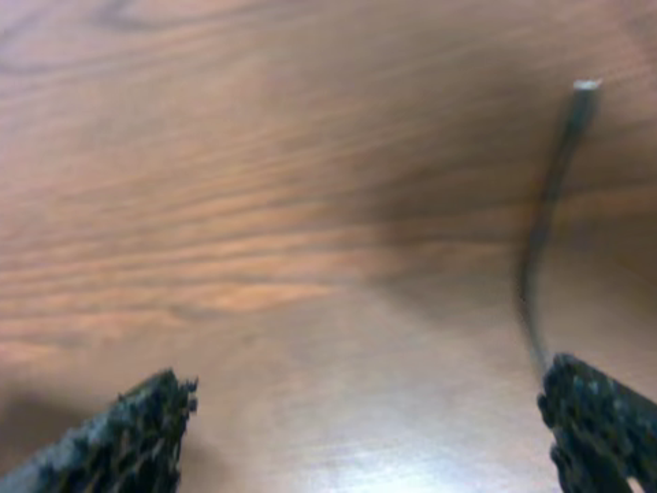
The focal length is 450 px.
Input: Estimate how far from the lens pixel (304,54) is.
Output: about 295 mm
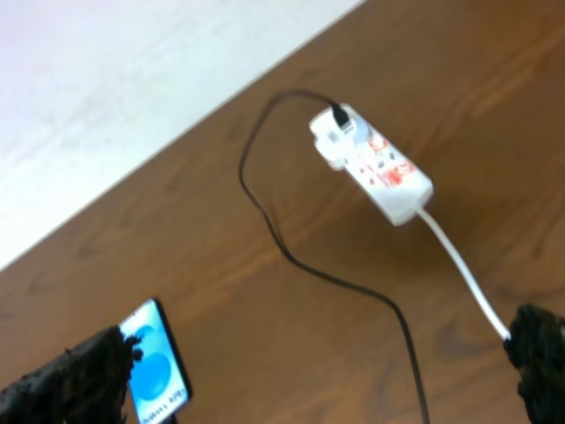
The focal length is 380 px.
Input: Estimate how far from the lens pixel (252,352) is.
Output: about 453 mm
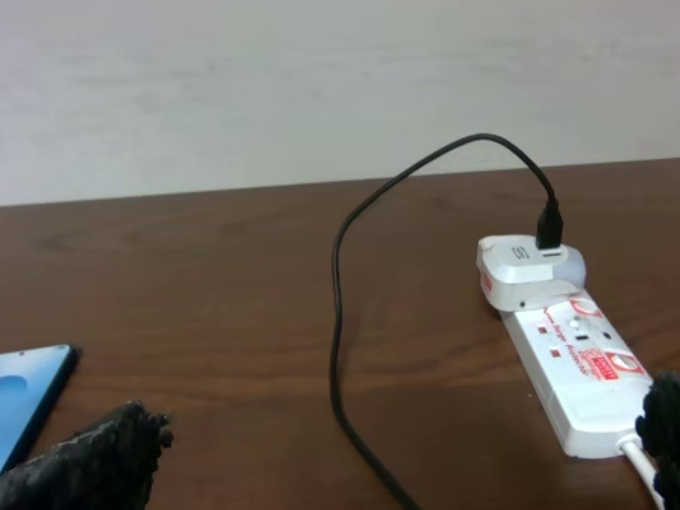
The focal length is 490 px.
Input: Estimate how far from the lens pixel (338,14) is.
Output: about 521 mm
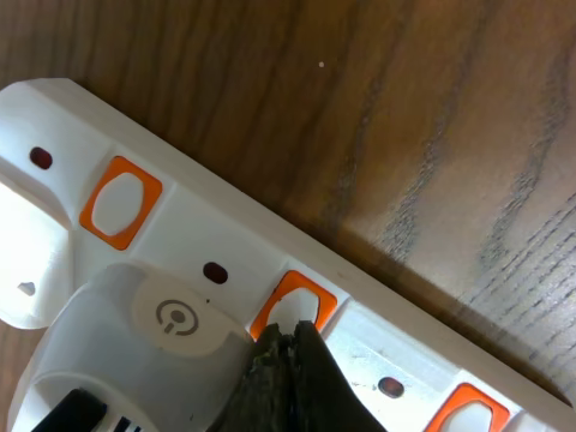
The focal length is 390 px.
Input: Estimate how far from the lens pixel (498,261) is.
Output: about 114 mm
